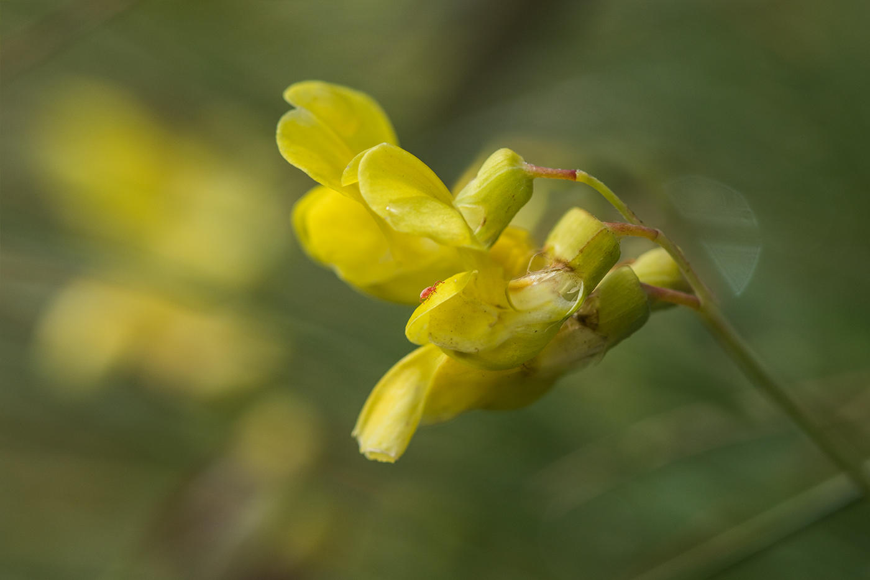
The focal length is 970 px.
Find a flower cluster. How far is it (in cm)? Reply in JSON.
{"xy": [455, 269], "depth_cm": 4.8}
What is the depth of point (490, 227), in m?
0.043
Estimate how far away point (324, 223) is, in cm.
4.9
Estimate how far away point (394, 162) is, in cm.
4.3
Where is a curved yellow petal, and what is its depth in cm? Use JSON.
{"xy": [369, 248], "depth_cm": 4.9}
